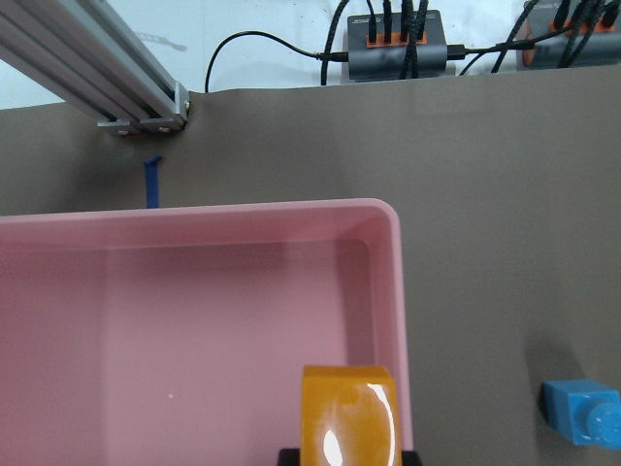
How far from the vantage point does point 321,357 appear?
1.077 feet

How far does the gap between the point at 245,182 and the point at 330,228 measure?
0.297ft

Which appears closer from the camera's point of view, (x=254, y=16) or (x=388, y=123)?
(x=388, y=123)

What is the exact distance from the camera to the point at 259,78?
472mm

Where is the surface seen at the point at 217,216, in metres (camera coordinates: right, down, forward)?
(-0.053, -0.008, 0.255)

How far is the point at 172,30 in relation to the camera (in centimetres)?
49.0

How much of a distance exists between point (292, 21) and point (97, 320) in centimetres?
35.3

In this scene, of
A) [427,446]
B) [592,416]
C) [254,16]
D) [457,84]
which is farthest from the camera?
[254,16]

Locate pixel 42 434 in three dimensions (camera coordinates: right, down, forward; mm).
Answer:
(-204, 154, 338)

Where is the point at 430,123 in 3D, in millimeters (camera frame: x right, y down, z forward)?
(92, -83, 346)

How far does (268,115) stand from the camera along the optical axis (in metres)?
0.357

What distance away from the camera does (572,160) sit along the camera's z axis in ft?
1.097

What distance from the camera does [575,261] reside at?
325 mm

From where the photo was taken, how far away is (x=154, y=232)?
29.6 centimetres

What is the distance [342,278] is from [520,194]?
14.7 cm

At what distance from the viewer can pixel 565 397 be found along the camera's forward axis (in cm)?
28.7

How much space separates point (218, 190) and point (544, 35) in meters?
0.331

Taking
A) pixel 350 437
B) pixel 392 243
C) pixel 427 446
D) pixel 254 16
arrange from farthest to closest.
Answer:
pixel 254 16 → pixel 427 446 → pixel 392 243 → pixel 350 437

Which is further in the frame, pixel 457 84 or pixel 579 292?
pixel 457 84

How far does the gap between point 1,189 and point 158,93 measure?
174 millimetres

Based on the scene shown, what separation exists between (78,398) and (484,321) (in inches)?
12.16

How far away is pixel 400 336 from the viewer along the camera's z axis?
22.9cm

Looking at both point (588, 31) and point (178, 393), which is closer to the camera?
point (178, 393)
